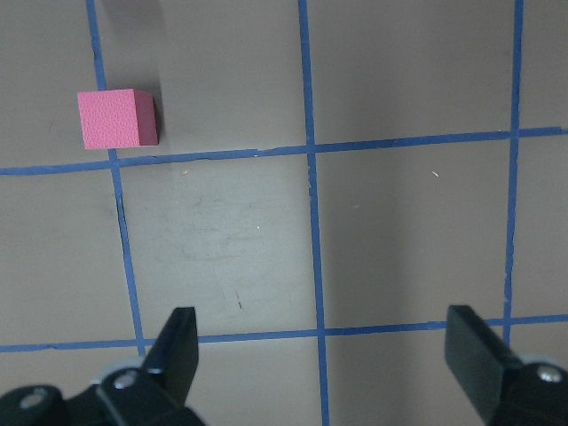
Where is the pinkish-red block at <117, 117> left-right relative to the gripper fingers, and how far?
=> Left: 7.9 inches
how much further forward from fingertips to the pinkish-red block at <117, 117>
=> Roughly 11.6 inches
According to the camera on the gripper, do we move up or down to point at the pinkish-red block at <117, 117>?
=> Up
